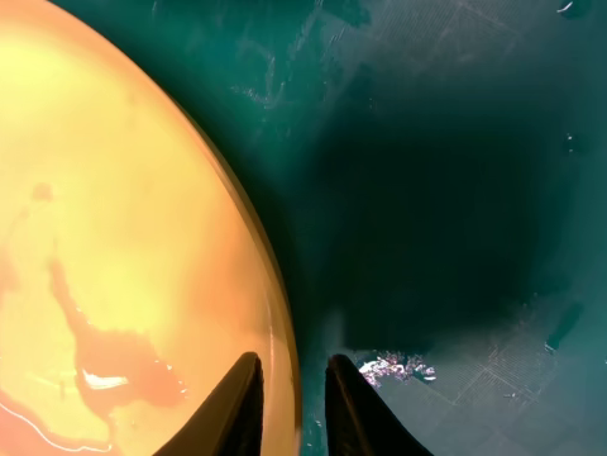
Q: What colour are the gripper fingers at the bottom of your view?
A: Black.
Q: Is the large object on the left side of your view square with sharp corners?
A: No, its edge is curved.
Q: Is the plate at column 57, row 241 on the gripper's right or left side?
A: left
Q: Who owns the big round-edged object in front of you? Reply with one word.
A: Unknown
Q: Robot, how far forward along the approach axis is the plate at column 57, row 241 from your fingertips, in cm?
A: 3.2
